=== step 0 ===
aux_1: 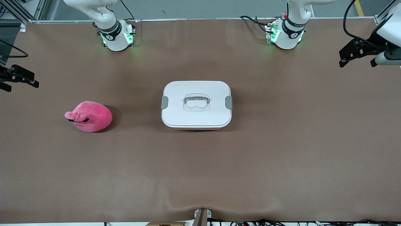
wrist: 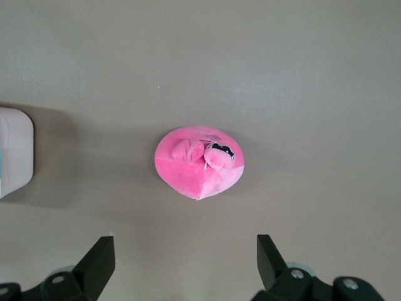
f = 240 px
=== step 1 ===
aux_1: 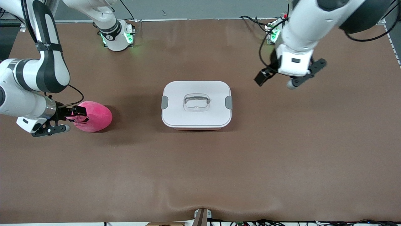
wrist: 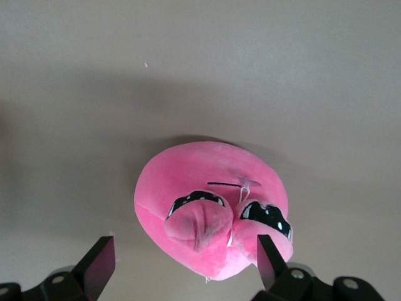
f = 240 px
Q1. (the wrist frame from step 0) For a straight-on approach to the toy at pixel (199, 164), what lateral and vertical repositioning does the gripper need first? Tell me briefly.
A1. Move the gripper 0.9 cm to the right and 0.5 cm up.

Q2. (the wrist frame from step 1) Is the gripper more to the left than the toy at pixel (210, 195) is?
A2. Yes.

